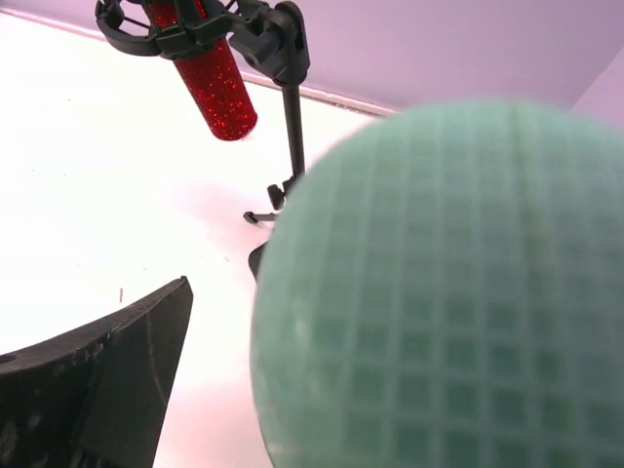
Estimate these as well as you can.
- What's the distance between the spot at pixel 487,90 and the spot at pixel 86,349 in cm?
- 52.8 centimetres.
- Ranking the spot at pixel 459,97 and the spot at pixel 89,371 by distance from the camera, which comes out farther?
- The spot at pixel 459,97.
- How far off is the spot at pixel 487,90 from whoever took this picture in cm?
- 48.4 centimetres.
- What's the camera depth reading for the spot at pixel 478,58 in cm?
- 44.9 centimetres.
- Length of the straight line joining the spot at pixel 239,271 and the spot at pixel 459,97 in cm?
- 36.6 centimetres.
